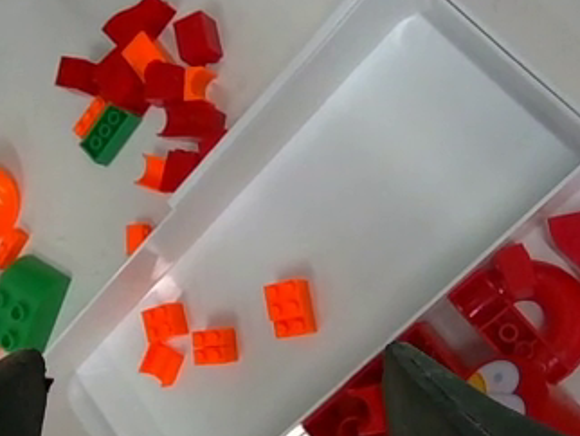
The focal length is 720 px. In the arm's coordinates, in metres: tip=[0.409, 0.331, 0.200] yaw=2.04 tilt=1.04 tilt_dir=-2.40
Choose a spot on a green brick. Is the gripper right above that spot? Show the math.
Green brick: pixel (31, 287)
Where the gripper would land: (394, 352)
Error right in the image ≈ -0.186 m
Error up in the image ≈ 0.035 m
Image right, in the arm's axes = (cos(yaw), sin(yaw)) = (cos(2.04), sin(2.04)) = (-0.452, 0.892)
Image up, in the arm's axes = (-sin(yaw), cos(yaw)) = (-0.892, -0.452)
Move = error right × image right + error up × image up = -0.186 × (-0.452, 0.892) + 0.035 × (-0.892, -0.452) = (0.053, -0.182) m
Target = tip + move = (0.409, 0.331) + (0.053, -0.182) = (0.462, 0.149) m
Length of the move = √(0.053² + (-0.182)²) = 0.190 m
Lined up (within 0.02 m)? 0.190 ≥ 0.02, so no
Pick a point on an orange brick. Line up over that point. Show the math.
Orange brick: pixel (289, 299)
Where the gripper would land: (394, 352)
Error right in the image ≈ -0.042 m
Error up in the image ≈ 0.023 m
Image right, in the arm's axes = (cos(yaw), sin(yaw)) = (cos(2.04), sin(2.04)) = (-0.452, 0.892)
Image up, in the arm's axes = (-sin(yaw), cos(yaw)) = (-0.892, -0.452)
Move = error right × image right + error up × image up = -0.042 × (-0.452, 0.892) + 0.023 × (-0.892, -0.452) = (-0.002, -0.048) m
Target = tip + move = (0.409, 0.331) + (-0.002, -0.048) = (0.407, 0.283) m
Length of the move = √((-0.002)² + (-0.048)²) = 0.048 m
Lined up before moving (within 0.02 m)? 0.048 ≥ 0.02, so no
